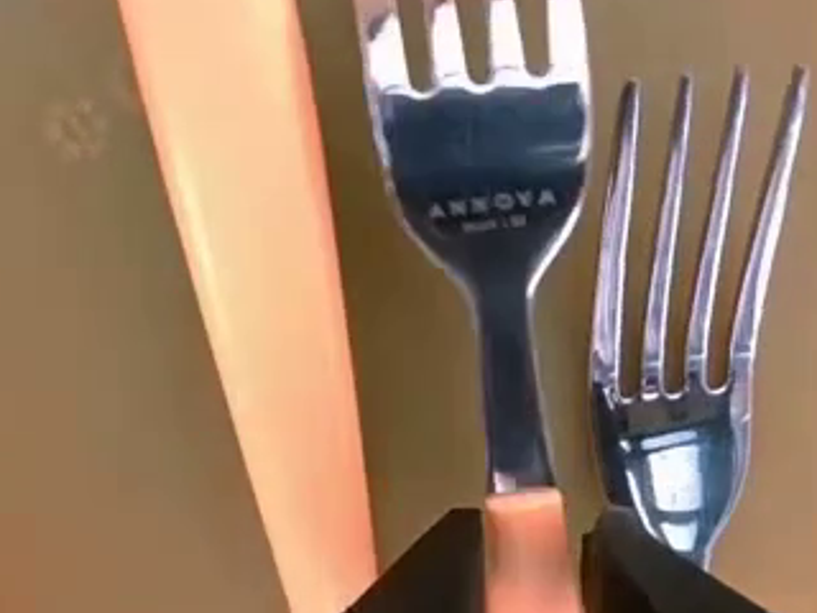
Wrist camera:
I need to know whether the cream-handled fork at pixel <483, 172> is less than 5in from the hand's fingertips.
Yes.
